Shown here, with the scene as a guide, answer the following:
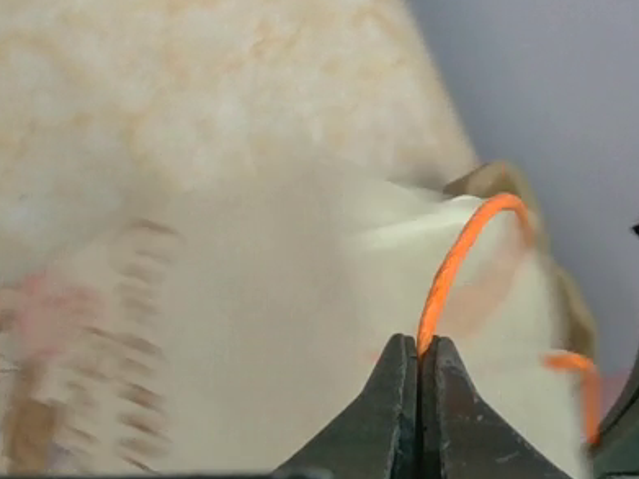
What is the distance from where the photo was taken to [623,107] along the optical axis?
714mm

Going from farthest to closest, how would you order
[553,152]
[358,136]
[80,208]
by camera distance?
[553,152] > [358,136] > [80,208]

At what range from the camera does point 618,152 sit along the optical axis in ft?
2.400

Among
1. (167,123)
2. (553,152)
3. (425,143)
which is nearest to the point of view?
(167,123)

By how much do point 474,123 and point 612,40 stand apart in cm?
19.0

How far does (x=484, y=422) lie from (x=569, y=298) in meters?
0.610

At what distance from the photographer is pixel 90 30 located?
494mm

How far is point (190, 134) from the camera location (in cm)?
52.0

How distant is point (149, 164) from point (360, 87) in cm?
24.6

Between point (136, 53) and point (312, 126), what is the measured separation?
0.512 ft

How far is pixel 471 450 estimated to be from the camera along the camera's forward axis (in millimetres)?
84

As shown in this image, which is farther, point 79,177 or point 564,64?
point 564,64

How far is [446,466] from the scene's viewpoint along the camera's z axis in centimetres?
7.8

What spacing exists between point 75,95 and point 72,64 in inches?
0.84

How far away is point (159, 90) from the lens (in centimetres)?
51.5

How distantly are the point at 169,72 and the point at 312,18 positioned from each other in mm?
180

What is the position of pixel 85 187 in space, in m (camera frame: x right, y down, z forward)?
(-0.140, -0.032, 0.457)

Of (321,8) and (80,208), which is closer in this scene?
(80,208)

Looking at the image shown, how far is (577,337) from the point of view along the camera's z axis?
2.145ft

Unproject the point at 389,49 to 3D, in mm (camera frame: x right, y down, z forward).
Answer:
(72, -191, 714)

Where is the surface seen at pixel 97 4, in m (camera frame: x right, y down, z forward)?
(-0.147, -0.158, 0.505)

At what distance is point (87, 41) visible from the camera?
490 millimetres
